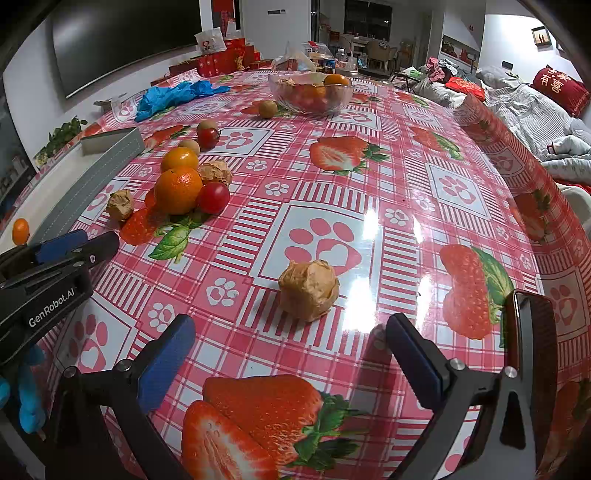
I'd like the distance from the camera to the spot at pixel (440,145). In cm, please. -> Roughly 24.7 cm from the viewpoint.
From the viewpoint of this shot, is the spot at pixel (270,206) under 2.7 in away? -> Nope.
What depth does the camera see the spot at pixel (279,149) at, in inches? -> The camera is 8.5 in from the spot at pixel (279,149).
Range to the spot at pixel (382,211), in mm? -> Roughly 163 mm from the viewpoint.
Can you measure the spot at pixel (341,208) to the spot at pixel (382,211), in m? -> My estimate is 0.034 m.
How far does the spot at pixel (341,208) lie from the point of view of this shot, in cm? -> That's 16.2 cm.
